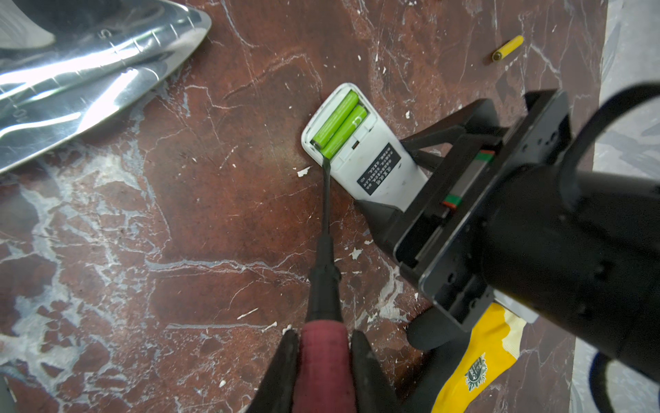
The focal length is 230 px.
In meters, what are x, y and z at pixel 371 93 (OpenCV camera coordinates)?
(0.042, -0.090, 0.195)

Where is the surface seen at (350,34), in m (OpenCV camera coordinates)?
(0.022, -0.126, 0.180)

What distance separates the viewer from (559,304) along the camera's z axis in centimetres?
7.8

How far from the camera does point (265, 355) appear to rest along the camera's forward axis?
0.182 m

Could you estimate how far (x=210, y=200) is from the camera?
15.3 centimetres

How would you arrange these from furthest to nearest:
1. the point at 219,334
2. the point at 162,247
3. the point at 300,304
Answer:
the point at 300,304 → the point at 219,334 → the point at 162,247

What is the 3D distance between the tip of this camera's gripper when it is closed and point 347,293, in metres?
0.118

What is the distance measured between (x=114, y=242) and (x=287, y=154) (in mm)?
115

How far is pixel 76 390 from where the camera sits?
13.4 cm

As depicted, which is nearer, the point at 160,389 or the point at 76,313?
the point at 76,313

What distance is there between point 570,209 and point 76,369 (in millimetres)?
244

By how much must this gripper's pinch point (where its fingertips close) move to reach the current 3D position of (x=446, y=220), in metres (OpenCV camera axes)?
(0.056, -0.045, 0.008)

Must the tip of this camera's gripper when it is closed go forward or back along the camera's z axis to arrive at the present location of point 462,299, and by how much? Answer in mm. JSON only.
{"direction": "forward", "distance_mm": 20}

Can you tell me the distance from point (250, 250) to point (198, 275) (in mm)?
36

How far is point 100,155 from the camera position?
0.127 meters

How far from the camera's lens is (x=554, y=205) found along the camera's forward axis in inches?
3.14

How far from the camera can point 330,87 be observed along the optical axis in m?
0.178

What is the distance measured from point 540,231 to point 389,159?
0.117 meters

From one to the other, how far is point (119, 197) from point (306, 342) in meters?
0.131

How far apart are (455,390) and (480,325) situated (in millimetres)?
70

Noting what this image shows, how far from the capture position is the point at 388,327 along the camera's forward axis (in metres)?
0.236

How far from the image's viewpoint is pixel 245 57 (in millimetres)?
151

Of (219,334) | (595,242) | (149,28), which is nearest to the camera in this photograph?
(595,242)

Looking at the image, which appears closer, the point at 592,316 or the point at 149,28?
the point at 592,316

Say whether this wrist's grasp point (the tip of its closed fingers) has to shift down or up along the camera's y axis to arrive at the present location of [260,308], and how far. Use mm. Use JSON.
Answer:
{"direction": "down", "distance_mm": 20}

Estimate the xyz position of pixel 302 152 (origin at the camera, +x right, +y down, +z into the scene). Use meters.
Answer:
(-0.014, -0.039, 0.175)

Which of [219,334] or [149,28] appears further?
[219,334]
